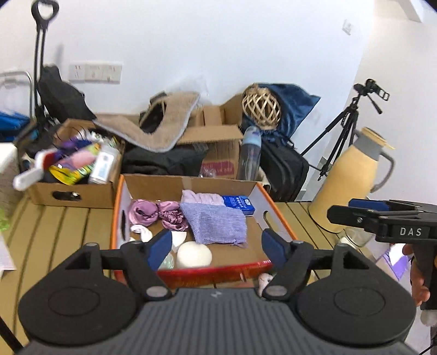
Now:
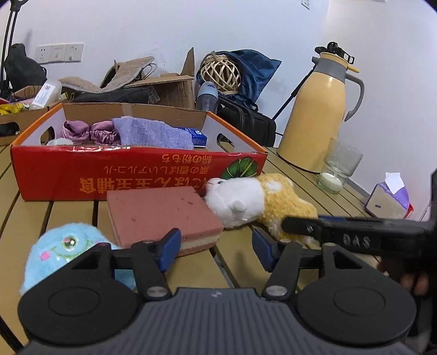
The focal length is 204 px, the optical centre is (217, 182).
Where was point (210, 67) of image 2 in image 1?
[252, 101]
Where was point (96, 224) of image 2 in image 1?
hidden
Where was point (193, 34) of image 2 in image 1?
[236, 62]
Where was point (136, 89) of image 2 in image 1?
[191, 153]
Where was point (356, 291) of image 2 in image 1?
on the gripper
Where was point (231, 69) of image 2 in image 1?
[273, 105]
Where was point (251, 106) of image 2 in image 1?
[288, 143]
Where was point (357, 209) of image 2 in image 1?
hidden
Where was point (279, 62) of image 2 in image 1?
[318, 98]
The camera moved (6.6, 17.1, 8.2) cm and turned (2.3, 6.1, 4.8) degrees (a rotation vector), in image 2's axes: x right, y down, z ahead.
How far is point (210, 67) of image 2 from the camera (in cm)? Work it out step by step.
Match in image 1: (252, 101)
Lens distortion: too large to triangulate
Depth by eye ≈ 80.3 cm
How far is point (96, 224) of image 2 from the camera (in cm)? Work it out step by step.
Match in image 1: hidden, so can't triangulate
Depth by eye ≈ 18.0 cm
